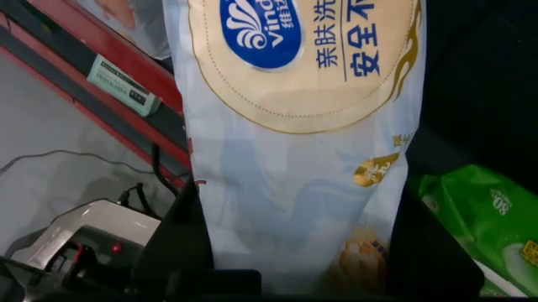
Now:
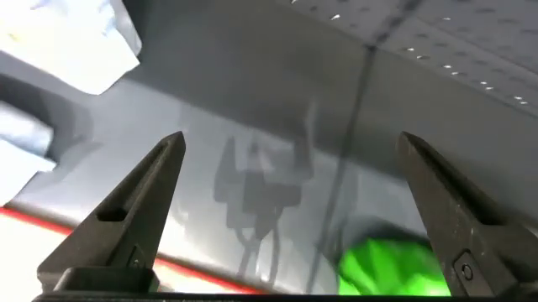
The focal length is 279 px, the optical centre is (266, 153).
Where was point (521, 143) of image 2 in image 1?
out of view
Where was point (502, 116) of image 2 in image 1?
out of view
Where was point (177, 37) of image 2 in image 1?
out of view
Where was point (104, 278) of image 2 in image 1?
on the gripper
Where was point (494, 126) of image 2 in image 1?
out of view
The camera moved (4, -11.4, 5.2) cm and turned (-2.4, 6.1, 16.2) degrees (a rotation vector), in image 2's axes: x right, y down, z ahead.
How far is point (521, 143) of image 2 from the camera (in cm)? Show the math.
Same point in image 1: out of view, so can't triangulate
Estimated depth ≈ 33.8 cm
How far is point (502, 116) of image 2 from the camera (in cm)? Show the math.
Same point in image 1: out of view, so can't triangulate
Estimated depth ≈ 34.4 cm
